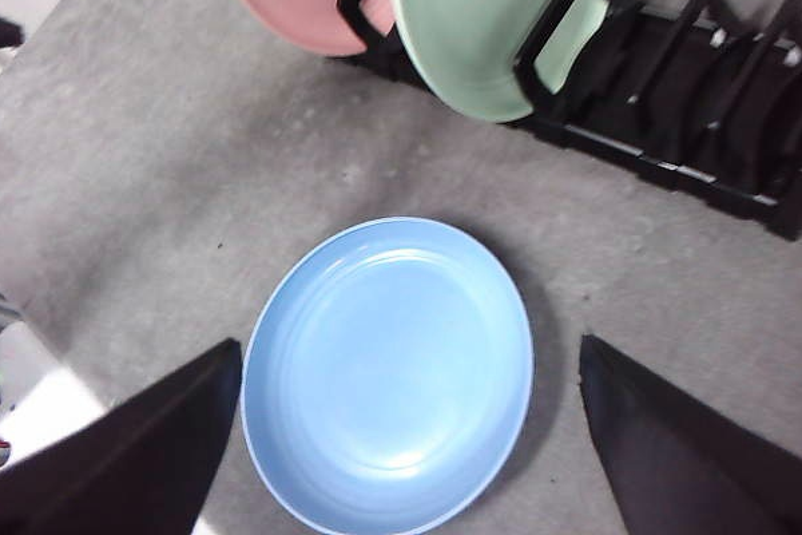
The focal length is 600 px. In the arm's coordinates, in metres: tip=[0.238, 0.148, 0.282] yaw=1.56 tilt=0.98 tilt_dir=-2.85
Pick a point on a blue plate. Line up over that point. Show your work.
Blue plate: pixel (389, 372)
Spot straight below the gripper: (603, 495)
Gap right in the picture ≈ -0.119 m
Gap up in the picture ≈ 0.074 m
Picture right, in the arm's axes = (cos(yaw), sin(yaw)) = (cos(1.56), sin(1.56)) = (0.011, 1.000)
Picture up, in the arm's axes = (-sin(yaw), cos(yaw)) = (-1.000, 0.011)
Move = gap right × picture right + gap up × picture up = -0.119 × (0.011, 1.000) + 0.074 × (-1.000, 0.011) = (-0.075, -0.118) m
Target = tip + move = (0.238, 0.148) + (-0.075, -0.118) = (0.163, 0.030) m
Distance to move = √((-0.075)² + (-0.118)²) = 0.140 m
Lined up to begin with (within 0.02 m)? 0.140 ≥ 0.02, so no
